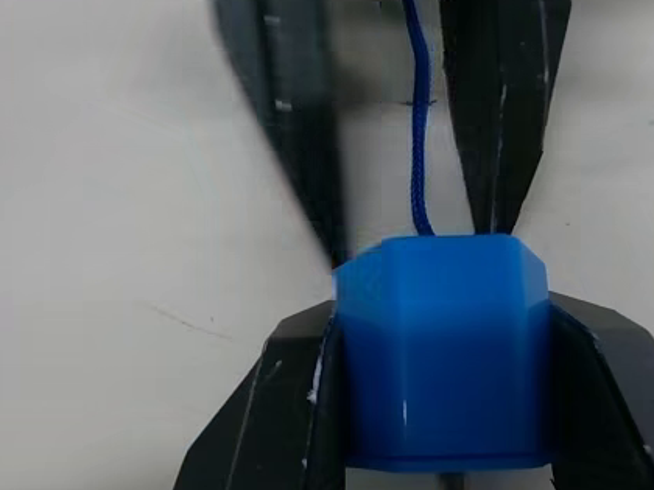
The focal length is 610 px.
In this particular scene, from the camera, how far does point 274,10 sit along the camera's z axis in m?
0.09

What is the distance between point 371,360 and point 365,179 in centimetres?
4.0

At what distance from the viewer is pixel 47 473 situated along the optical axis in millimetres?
96

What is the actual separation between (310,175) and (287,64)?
0.02 metres

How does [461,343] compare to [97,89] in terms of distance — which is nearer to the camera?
[461,343]

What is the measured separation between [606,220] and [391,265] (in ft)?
0.16

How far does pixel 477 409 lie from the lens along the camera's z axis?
0.239ft

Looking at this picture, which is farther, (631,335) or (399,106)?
(399,106)

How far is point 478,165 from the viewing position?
0.10m

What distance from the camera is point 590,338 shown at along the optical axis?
7.1cm

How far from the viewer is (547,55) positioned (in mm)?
92

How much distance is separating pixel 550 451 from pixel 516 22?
2.52 inches

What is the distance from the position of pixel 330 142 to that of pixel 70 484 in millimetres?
66

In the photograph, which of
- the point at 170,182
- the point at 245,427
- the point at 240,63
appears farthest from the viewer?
the point at 170,182

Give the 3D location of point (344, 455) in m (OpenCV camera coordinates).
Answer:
(0.002, 0.028, 0.082)

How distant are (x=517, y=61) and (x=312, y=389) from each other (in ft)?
0.20

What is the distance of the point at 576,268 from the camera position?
0.10m

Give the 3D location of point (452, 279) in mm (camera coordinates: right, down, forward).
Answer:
(16, 4, 77)

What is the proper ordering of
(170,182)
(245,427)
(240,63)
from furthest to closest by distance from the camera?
1. (170,182)
2. (240,63)
3. (245,427)

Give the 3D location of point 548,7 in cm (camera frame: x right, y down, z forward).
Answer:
(3.4, -3.7, 9.2)

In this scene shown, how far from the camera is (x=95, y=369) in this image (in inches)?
4.00

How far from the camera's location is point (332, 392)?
76 millimetres

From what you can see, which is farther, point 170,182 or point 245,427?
point 170,182
